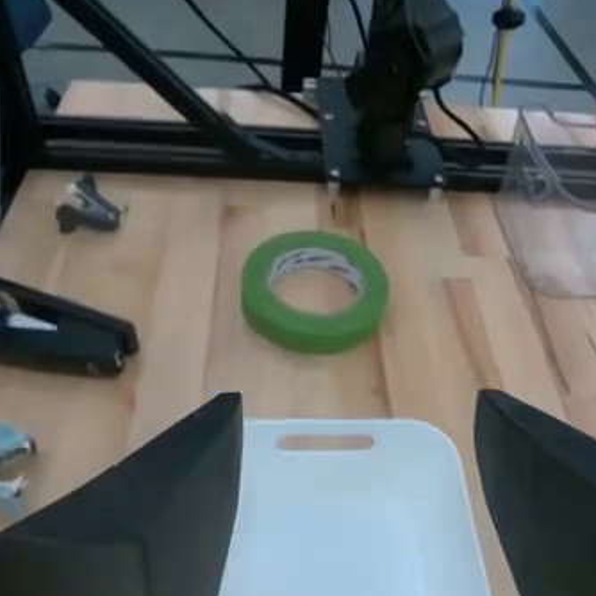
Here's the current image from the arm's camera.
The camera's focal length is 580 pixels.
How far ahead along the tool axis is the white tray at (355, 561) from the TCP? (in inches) Roughly 7.0 inches.
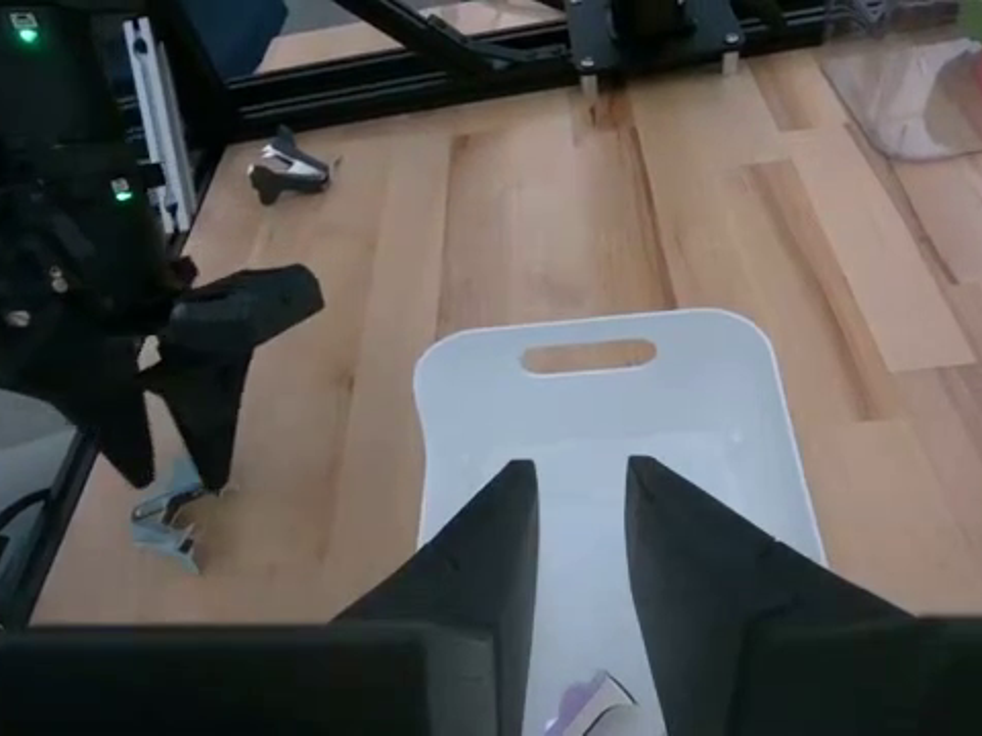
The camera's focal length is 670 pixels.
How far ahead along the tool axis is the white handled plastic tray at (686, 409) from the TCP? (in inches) Roughly 7.0 inches.
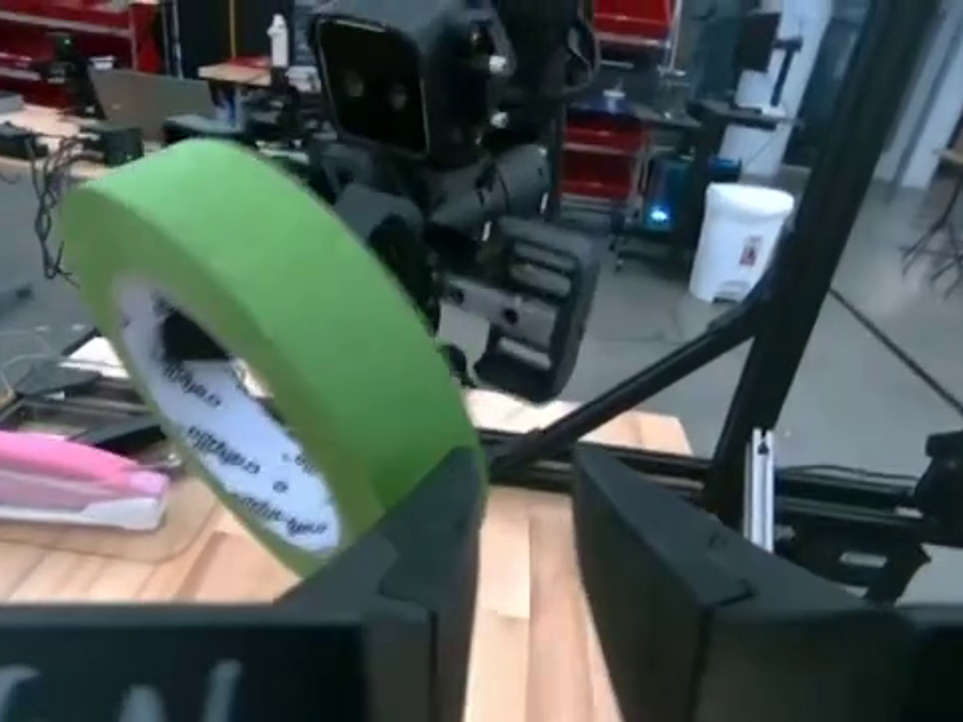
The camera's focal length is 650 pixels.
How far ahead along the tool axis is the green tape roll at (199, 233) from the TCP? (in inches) Roughly 0.5 inches.
